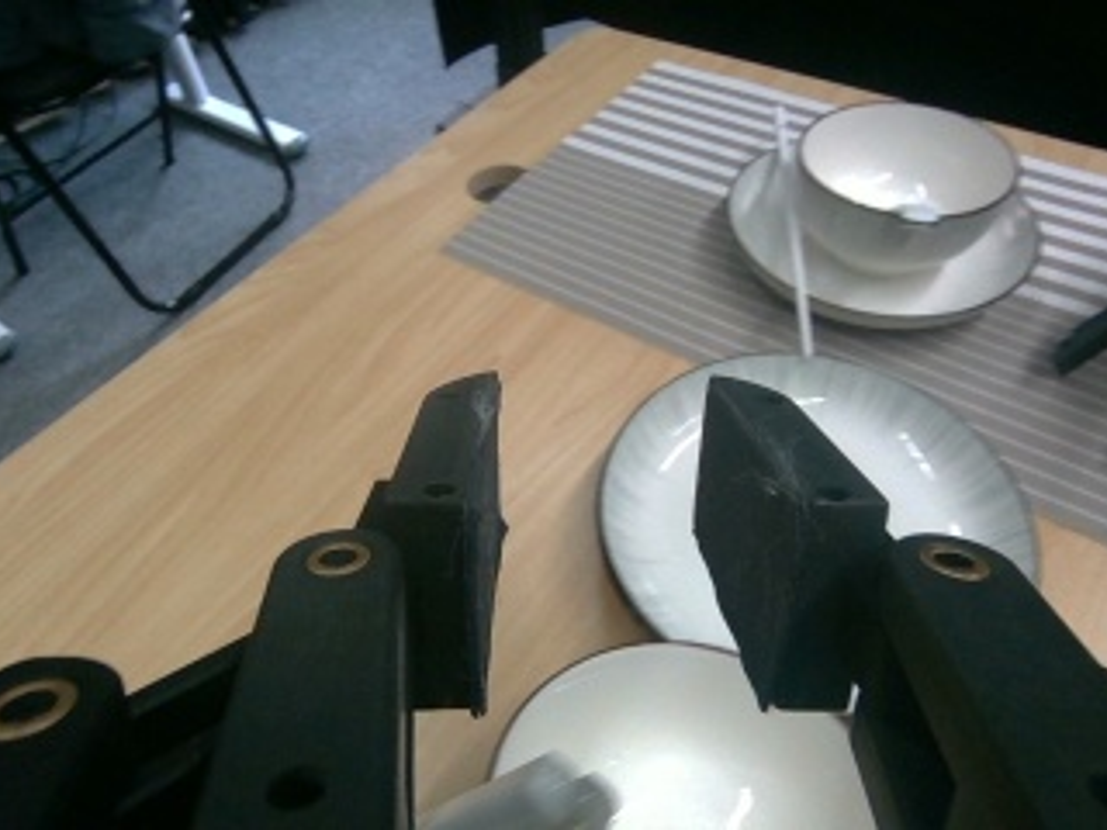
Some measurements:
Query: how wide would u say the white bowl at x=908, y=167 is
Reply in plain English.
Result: 11.2 cm, roughly.
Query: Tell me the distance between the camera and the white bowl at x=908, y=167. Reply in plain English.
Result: The camera is 45.4 cm from the white bowl at x=908, y=167.
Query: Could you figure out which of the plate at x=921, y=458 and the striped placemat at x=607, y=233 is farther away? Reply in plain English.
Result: The striped placemat.
